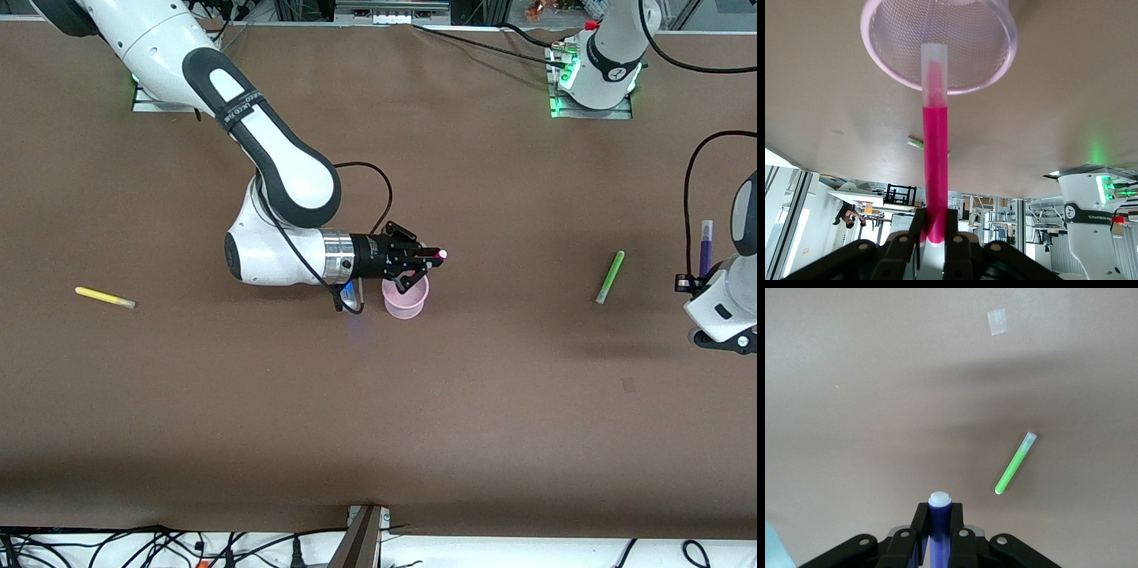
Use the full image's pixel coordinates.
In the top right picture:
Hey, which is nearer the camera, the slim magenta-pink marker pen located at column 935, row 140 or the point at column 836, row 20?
slim magenta-pink marker pen located at column 935, row 140
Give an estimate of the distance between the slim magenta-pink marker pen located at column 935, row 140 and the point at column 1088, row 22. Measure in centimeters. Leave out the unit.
19
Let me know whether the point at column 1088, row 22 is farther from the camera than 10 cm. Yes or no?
yes
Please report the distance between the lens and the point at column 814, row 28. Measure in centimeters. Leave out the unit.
25
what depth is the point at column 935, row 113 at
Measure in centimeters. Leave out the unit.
13
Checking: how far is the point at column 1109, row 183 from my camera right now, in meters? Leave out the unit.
0.61
